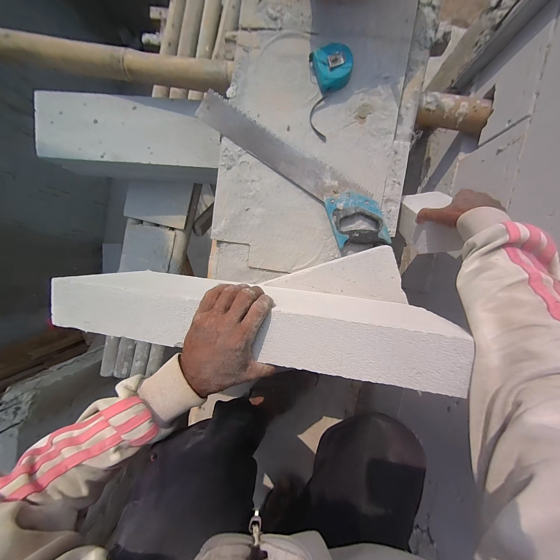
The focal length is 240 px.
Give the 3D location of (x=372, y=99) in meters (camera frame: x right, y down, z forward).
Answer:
(0.207, -0.401, 0.531)

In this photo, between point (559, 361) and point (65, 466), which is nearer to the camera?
point (559, 361)

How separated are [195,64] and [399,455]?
1001 millimetres

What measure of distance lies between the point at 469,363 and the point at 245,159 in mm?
558

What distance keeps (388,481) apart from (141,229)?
1058 millimetres

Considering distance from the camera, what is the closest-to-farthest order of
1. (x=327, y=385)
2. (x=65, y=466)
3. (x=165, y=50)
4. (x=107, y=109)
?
(x=65, y=466), (x=327, y=385), (x=107, y=109), (x=165, y=50)

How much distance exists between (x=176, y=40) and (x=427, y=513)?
168.7cm

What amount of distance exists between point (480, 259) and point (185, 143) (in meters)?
0.840

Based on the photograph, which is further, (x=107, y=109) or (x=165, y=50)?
(x=165, y=50)

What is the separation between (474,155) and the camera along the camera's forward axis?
606 millimetres

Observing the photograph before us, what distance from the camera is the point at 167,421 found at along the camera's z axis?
0.277 meters

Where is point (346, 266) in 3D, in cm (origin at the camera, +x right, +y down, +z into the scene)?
(13.5, -2.7, 48.6)

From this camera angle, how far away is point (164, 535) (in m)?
0.167

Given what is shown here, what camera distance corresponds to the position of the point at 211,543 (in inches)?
5.08

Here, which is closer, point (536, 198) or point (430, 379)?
point (430, 379)

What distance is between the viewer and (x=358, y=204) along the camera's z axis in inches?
20.68

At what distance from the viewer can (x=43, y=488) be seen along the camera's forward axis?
239mm

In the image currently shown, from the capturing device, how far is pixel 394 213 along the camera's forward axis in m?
0.549

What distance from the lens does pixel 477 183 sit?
57.4 cm

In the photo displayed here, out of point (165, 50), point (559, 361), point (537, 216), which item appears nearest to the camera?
point (559, 361)

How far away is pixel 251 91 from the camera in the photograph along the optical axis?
549 millimetres

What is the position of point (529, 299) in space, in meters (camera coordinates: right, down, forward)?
(0.273, 0.021, 0.262)

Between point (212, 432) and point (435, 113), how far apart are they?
831 millimetres
